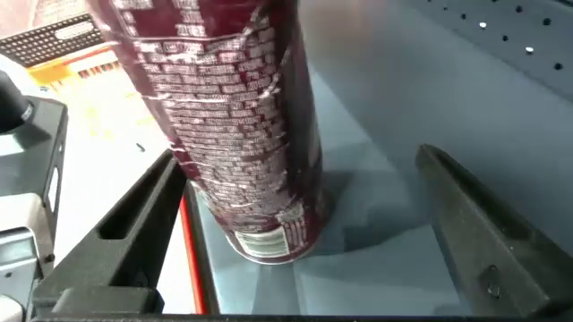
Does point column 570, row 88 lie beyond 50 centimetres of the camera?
no

